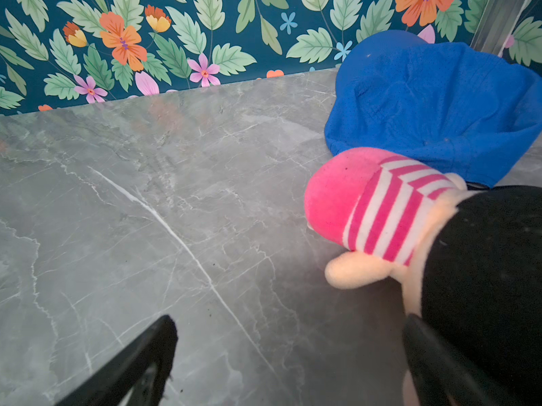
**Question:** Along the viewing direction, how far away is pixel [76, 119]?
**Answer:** The camera is separated from pixel [76, 119] by 432 millimeters.

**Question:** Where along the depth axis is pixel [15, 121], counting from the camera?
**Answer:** The distance between the camera and pixel [15, 121] comes out to 477 millimeters.

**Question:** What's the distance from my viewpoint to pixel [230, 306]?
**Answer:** The range from the camera to pixel [230, 306] is 180 millimeters.

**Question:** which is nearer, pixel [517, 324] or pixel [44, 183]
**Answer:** Depth-wise, of pixel [517, 324] and pixel [44, 183], the nearer is pixel [517, 324].

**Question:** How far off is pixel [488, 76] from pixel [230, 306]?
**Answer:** The straight-line distance between pixel [230, 306] and pixel [488, 76] is 309 millimeters.

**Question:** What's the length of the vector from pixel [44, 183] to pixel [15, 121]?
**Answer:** Measured point to point, pixel [44, 183] and pixel [15, 121] are 274 millimeters apart.

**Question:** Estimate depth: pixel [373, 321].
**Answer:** Pixel [373, 321] is at a depth of 152 millimeters.

